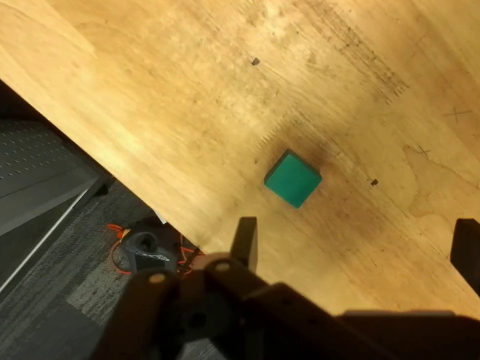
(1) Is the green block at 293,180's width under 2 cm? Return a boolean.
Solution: False
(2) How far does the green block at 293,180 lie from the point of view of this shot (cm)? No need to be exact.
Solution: 28 cm.
